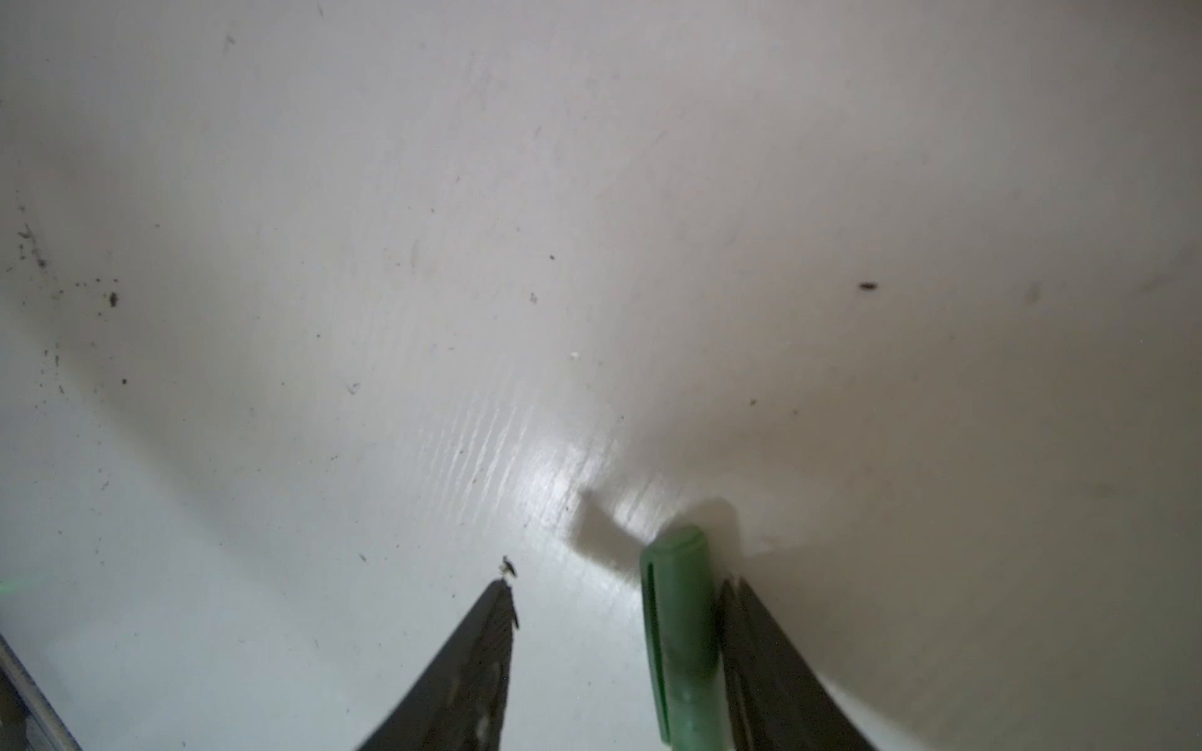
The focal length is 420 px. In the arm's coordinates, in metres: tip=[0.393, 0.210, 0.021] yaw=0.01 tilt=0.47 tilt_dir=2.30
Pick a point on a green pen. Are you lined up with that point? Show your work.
Green pen: at (673, 561)
Spot straight below the gripper: (627, 569)
Offset right in the picture ≈ 0.013 m
Offset up in the picture ≈ 0.010 m
Picture right, in the arm's axes = (cos(yaw), sin(yaw)) = (cos(0.01), sin(0.01)) = (1.000, 0.010)
Picture up, in the arm's axes = (-sin(yaw), cos(yaw)) = (-0.010, 1.000)
Move = offset right * picture right + offset up * picture up = 0.013 * (1.000, 0.010) + 0.010 * (-0.010, 1.000) = (0.013, 0.010) m
Target = tip + move = (0.393, 0.210) + (0.013, 0.010) = (0.406, 0.220) m
Distance to move = sqrt(0.013^2 + 0.010^2) = 0.016 m
Lined up (within 0.02 m)? 0.016 < 0.02, so yes
